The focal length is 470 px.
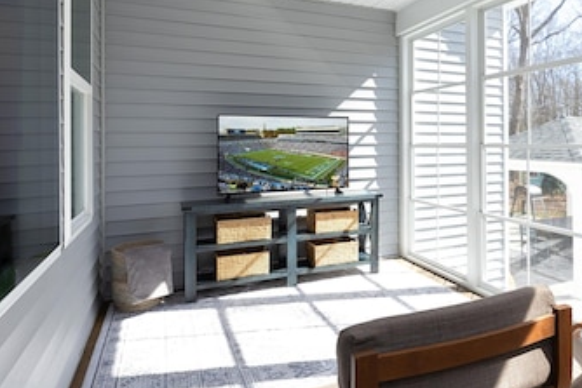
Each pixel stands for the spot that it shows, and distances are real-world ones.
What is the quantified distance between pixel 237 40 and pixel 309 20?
2.50ft

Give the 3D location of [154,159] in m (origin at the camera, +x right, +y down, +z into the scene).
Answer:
(-1.16, -0.34, 4.51)

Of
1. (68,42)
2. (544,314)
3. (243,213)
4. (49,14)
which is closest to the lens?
(544,314)

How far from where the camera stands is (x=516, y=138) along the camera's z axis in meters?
3.44

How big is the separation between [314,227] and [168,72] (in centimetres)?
195

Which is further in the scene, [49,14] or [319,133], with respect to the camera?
[319,133]

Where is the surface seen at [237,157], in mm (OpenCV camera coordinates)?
(-443, -356, 4468)

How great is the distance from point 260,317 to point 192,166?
5.23 ft

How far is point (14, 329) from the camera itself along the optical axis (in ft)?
6.17

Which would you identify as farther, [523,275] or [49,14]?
[523,275]

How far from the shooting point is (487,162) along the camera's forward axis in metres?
3.84

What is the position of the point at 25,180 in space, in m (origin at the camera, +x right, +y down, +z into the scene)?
(-0.91, -0.07, 1.90)

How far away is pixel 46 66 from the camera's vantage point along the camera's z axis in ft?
7.19

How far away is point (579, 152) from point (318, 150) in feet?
8.21

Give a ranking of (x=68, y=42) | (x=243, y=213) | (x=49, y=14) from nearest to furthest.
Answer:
(x=49, y=14), (x=68, y=42), (x=243, y=213)

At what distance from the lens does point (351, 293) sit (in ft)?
13.8

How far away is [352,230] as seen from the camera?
4.61 metres

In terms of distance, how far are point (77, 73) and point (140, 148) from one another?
1471 mm

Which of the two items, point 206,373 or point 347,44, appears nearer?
point 206,373

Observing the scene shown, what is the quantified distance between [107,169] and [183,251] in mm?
954

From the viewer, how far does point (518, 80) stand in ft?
11.1

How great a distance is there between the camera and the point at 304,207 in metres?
4.49

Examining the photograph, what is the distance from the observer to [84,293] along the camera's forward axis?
3.49 meters
